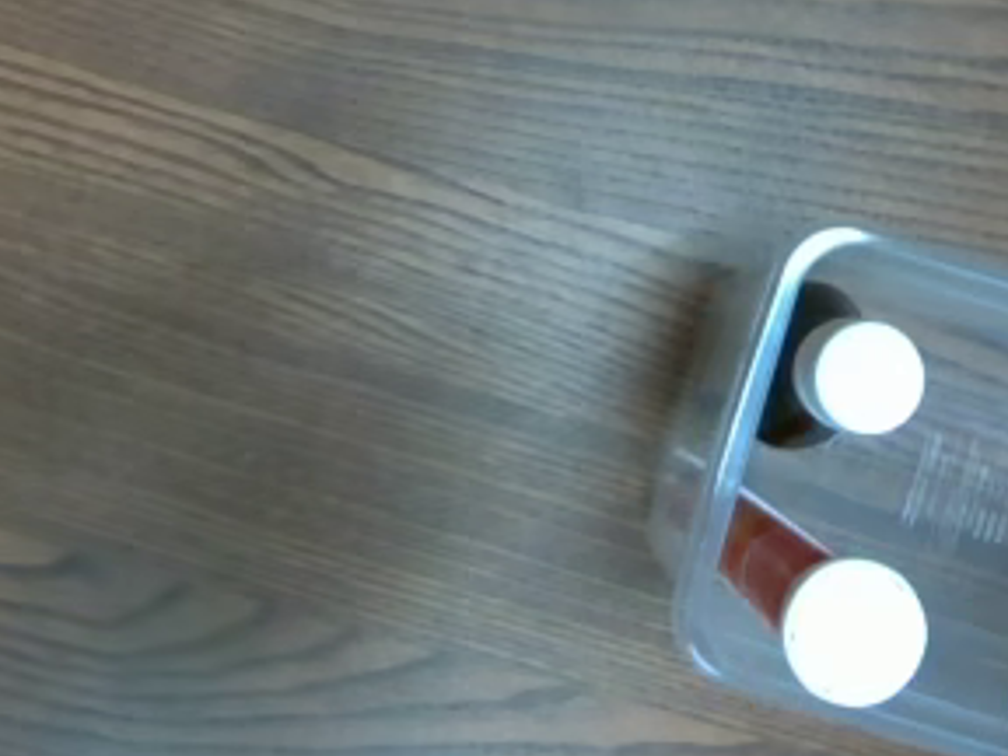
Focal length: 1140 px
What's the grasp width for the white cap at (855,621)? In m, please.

0.034

